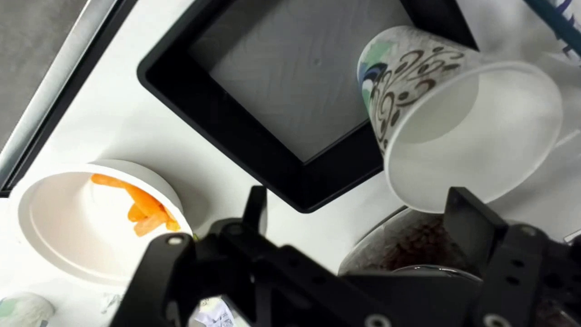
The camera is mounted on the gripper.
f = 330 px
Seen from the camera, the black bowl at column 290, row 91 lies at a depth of 10.5 inches.
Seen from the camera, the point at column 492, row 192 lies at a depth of 7.6 inches.
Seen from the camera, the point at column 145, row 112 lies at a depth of 11.2 inches.
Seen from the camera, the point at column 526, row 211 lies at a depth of 13.6 inches.
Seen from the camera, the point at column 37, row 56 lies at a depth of 45.3 inches.
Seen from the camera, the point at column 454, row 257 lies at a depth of 9.5 inches.
